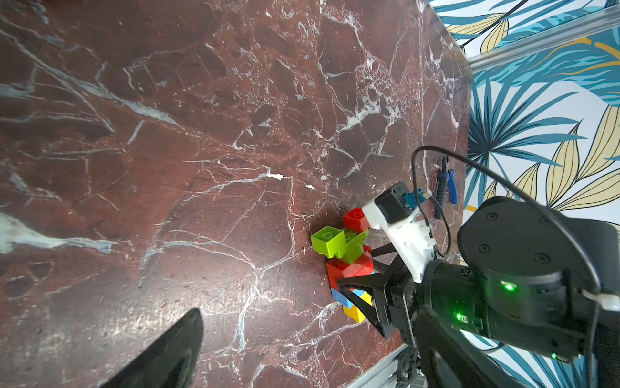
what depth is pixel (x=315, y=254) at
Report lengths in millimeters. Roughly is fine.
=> 300 millimetres
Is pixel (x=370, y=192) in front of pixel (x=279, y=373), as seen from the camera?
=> no
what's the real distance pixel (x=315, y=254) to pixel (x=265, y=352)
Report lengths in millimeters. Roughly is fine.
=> 122 millimetres
